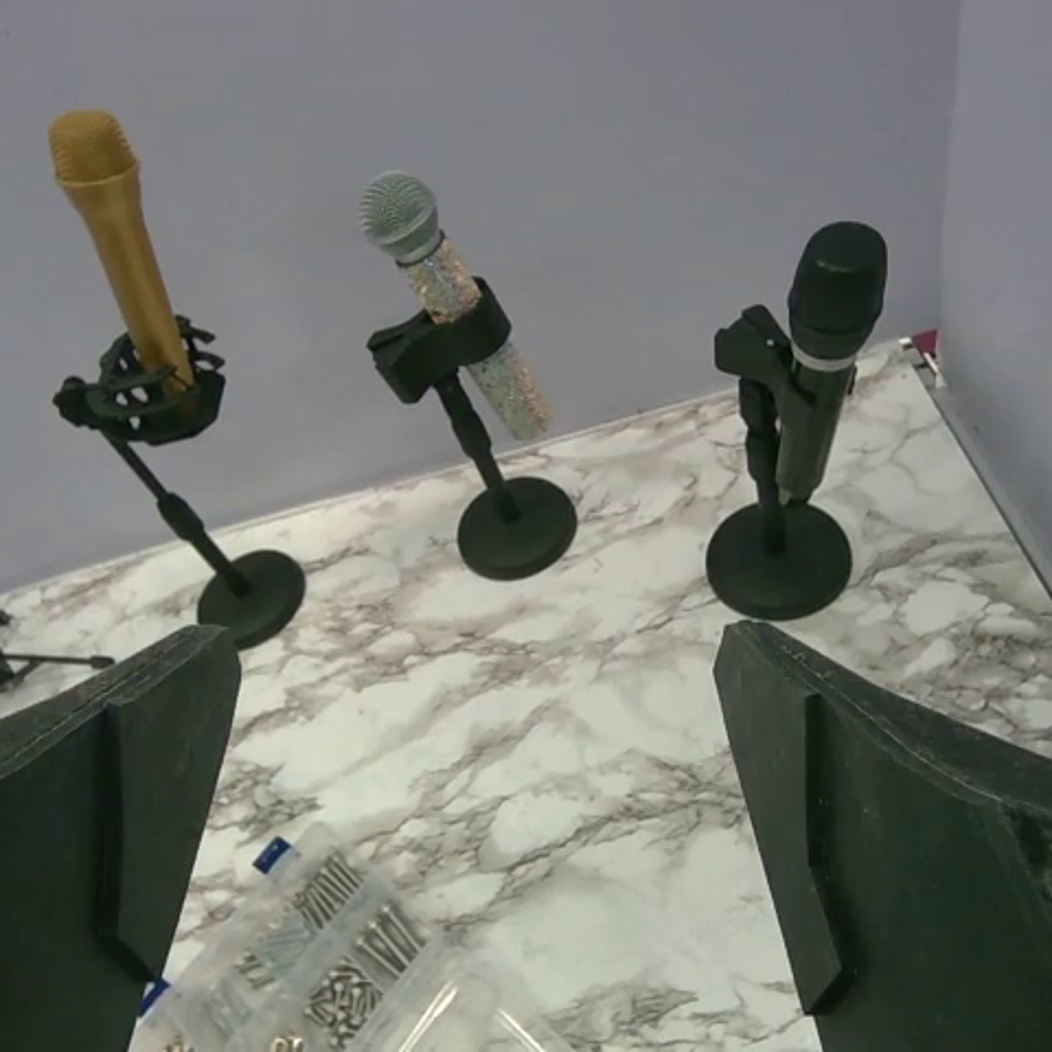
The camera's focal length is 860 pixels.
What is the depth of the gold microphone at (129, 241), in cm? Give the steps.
True size ≈ 18.7 cm
Opposite edges: (70, 113), (194, 382)
Apparent size = √((194 − 70)² + (382 − 113)²) = 296 px
Depth = focal length × true size / apparent size = 860 × 18.7 / 296 = 54.3 cm
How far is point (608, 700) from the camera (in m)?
0.650
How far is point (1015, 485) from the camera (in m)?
0.682
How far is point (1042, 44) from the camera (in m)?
0.515
